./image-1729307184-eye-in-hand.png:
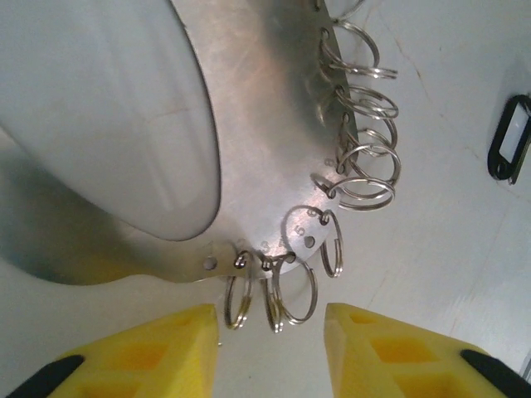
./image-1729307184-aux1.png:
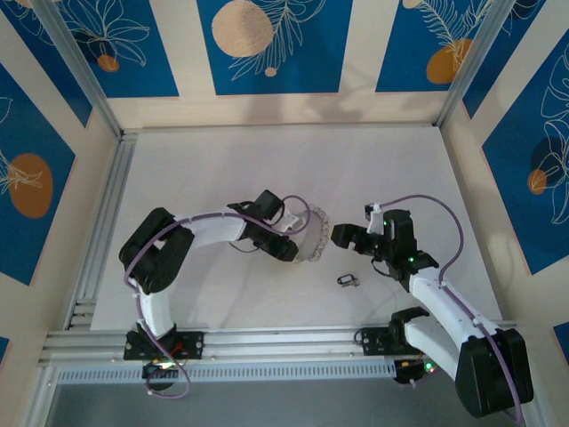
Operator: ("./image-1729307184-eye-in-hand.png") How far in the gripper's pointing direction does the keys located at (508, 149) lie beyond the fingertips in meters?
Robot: 0.099 m
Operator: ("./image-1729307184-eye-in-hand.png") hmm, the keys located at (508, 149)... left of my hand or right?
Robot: right
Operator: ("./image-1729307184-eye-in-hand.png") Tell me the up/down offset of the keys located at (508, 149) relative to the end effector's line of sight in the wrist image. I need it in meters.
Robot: up 0.021 m
